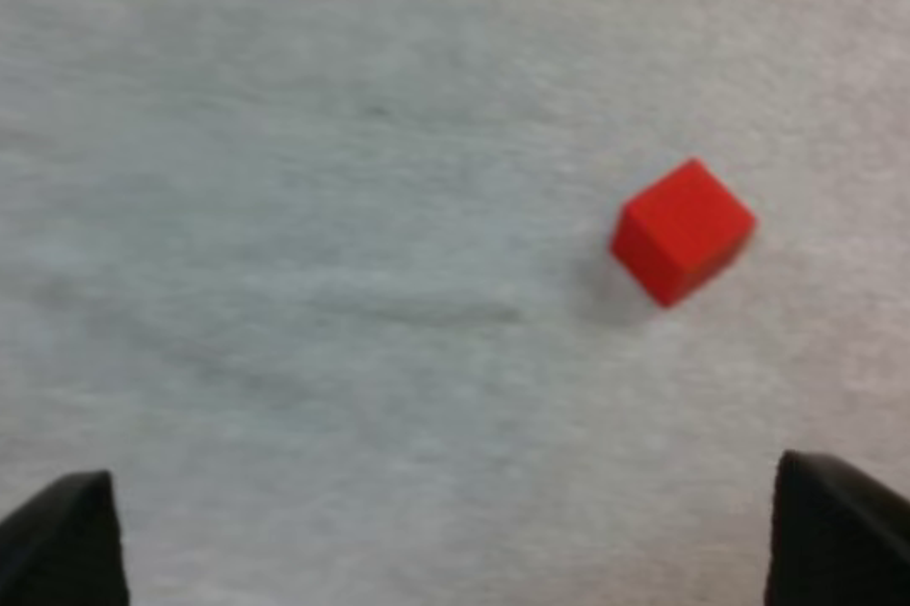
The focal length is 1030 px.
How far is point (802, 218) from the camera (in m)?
0.467
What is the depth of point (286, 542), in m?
0.413
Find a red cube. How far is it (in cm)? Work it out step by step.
Position in the image: (682, 230)
Endpoints: (630, 273), (726, 190)
Size in pixels = √((726 − 630)² + (273 − 190)²) = 127 px
Actual size ≈ 5.2 cm
Depth = focal length × actual size ÷ size in pixels = 1030 × 5.2 ÷ 127 = 42.2 cm
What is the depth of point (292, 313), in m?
0.456
